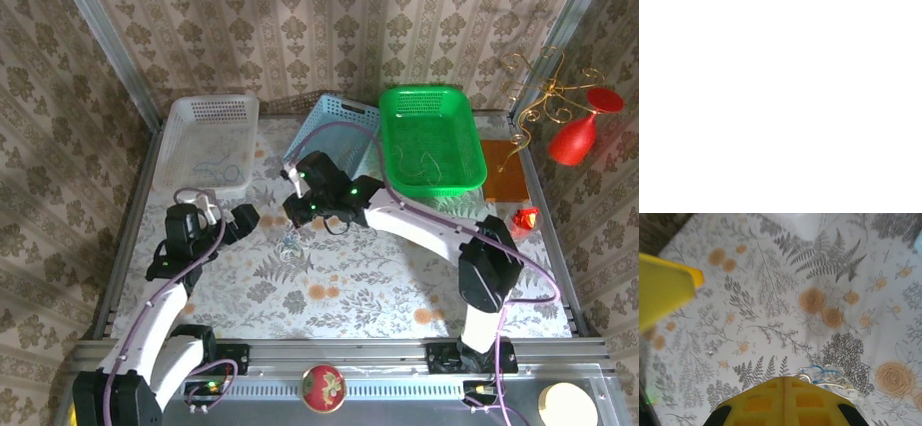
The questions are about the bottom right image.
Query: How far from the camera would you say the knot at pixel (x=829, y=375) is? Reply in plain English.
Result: The estimated depth of the knot at pixel (x=829, y=375) from the camera is 9 inches.
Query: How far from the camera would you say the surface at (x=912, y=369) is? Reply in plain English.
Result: The estimated depth of the surface at (x=912, y=369) from the camera is 8 inches.
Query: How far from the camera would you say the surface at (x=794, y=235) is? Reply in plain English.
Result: The estimated depth of the surface at (x=794, y=235) from the camera is 12 inches.
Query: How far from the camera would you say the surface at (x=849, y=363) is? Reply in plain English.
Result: The estimated depth of the surface at (x=849, y=363) from the camera is 9 inches.
